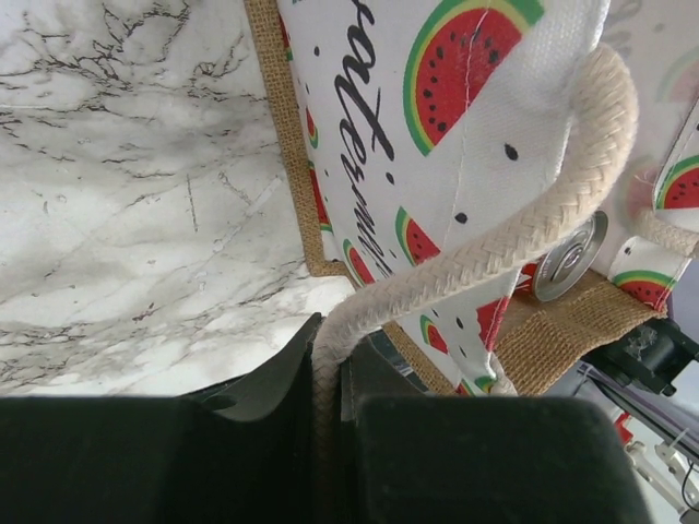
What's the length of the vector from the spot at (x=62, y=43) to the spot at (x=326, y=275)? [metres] 0.180
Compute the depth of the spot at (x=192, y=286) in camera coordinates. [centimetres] 24.0
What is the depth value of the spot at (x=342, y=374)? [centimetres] 9.1
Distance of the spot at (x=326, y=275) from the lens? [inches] 11.2
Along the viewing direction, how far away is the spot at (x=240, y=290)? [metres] 0.261
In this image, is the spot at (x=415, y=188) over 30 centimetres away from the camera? No.
